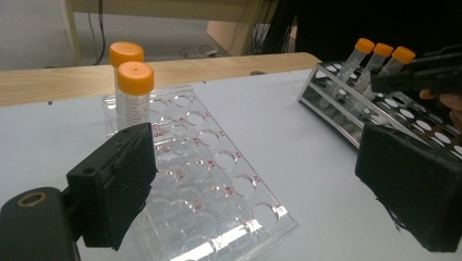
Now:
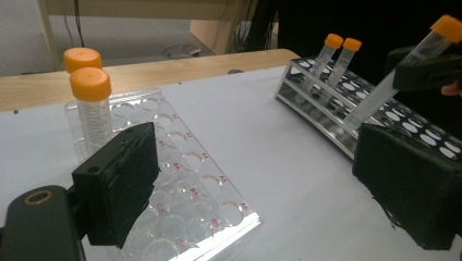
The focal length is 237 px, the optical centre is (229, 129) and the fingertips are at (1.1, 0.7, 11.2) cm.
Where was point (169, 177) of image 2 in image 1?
[203, 175]
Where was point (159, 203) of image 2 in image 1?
[196, 200]
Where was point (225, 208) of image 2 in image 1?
[259, 209]
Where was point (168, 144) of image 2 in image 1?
[201, 141]
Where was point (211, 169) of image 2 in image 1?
[245, 168]
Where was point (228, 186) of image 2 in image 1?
[262, 187]
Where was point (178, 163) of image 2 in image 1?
[212, 161]
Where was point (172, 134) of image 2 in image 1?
[205, 132]
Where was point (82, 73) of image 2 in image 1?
[128, 66]
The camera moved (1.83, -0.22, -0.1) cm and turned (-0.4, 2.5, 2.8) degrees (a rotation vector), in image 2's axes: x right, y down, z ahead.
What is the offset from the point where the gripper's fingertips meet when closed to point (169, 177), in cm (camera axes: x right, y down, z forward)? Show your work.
Match in image 1: (203, 175)
Lens distortion: small
Corrected for the turn = (203, 175) rotated by (0.4, -2.5, -2.8) degrees = (195, 175)
Disparity in x = 195 - 169 = 26 px
Pixels from centre = 195 - 229 = -34 px
Depth = (focal length * move right - pixels from centre * move ahead) / disparity = (237 * 1.83 - (-34) * (-0.1)) / 26 = (433.71 - 3.4) / 26 = 430.31 / 26 = 16.6 cm
Right of the camera = (x - centre x) * depth / focal length = (169 - 229) * 16.6 / 237 = -4.2 cm
Down from the camera = (y - centre y) * depth / focal length = (177 - 129) * 16.6 / 237 = 3.4 cm
From the fingertips = (right, down, depth) - fingertips = (-4.2, 3.4, 16.6) - (1.1, 0.7, 11.2) = (-5.3, 2.7, 5.4) cm
If I closed now, would that point be between the fingertips? no
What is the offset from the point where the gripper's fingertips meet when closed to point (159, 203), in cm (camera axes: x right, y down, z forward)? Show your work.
Match in image 1: (196, 200)
Lens distortion: small
Corrected for the turn = (196, 200) rotated by (0.4, -2.5, -2.8) degrees = (189, 200)
Disparity in x = 189 - 159 = 30 px
Pixels from centre = 189 - 229 = -40 px
Depth = (focal length * move right - pixels from centre * move ahead) / disparity = (237 * 1.83 - (-40) * (-0.1)) / 30 = (433.71 - 4) / 30 = 429.71 / 30 = 14.3 cm
Right of the camera = (x - centre x) * depth / focal length = (159 - 229) * 14.3 / 237 = -4.2 cm
Down from the camera = (y - centre y) * depth / focal length = (203 - 129) * 14.3 / 237 = 4.5 cm
From the fingertips = (right, down, depth) - fingertips = (-4.2, 4.5, 14.3) - (1.1, 0.7, 11.2) = (-5.3, 3.8, 3.1) cm
If I closed now, would that point be between the fingertips? no
